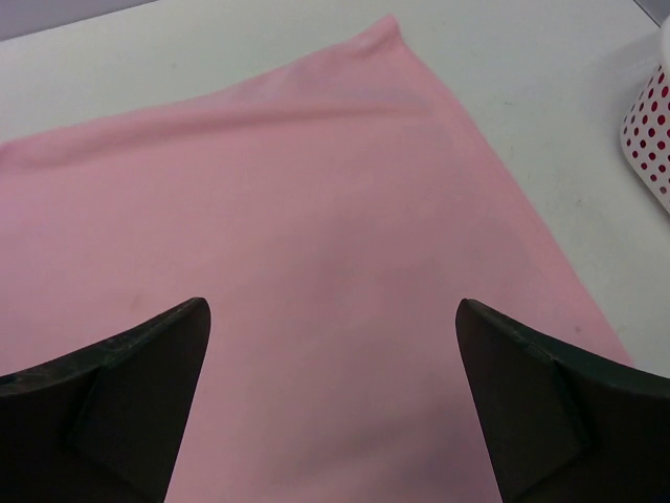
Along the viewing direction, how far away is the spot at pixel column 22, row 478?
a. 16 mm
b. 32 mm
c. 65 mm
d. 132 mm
c. 65 mm
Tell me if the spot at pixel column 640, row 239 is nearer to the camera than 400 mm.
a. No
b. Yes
b. Yes
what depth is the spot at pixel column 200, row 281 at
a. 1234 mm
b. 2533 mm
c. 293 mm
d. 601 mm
c. 293 mm
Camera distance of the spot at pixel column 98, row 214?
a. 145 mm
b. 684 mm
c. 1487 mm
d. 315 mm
d. 315 mm
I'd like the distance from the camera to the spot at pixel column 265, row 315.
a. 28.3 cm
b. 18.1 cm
a. 28.3 cm
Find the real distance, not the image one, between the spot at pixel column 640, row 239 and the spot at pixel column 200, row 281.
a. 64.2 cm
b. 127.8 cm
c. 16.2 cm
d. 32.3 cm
d. 32.3 cm
